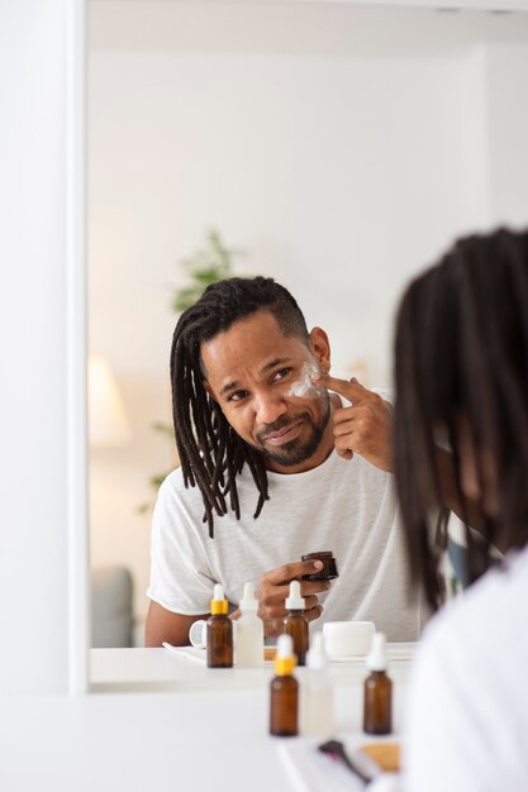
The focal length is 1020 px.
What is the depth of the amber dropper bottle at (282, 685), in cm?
117.2
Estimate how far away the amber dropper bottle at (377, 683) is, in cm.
119.0
